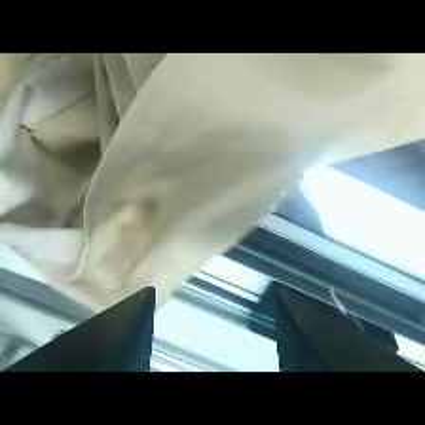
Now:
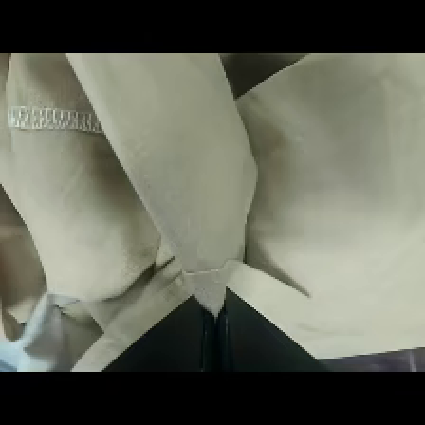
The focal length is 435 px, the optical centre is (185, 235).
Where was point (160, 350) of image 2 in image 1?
on the gripper
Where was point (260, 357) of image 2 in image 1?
on the gripper
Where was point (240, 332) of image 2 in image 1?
on the gripper
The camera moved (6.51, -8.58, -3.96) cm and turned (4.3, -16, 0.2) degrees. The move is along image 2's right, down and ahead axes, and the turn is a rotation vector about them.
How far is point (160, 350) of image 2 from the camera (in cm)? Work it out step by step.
Match in image 1: it moves with the camera, so can't triangulate
Depth by eye ≈ 11.1 cm
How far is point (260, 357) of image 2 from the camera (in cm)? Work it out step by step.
Match in image 1: it moves with the camera, so can't triangulate
Depth by eye ≈ 10.8 cm
